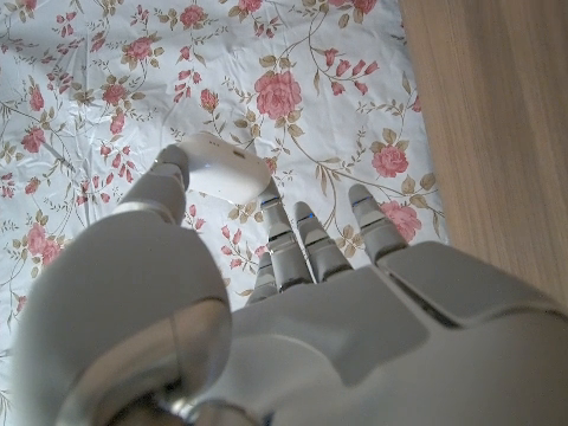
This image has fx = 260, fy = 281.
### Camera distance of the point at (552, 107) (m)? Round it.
Roughly 0.22 m

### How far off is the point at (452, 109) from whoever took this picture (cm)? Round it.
Roughly 34 cm

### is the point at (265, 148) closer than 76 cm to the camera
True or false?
True

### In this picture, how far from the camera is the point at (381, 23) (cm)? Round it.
Roughly 45 cm

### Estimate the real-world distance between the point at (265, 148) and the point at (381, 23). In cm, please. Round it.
Roughly 26 cm

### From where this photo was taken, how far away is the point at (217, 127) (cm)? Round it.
Roughly 47 cm

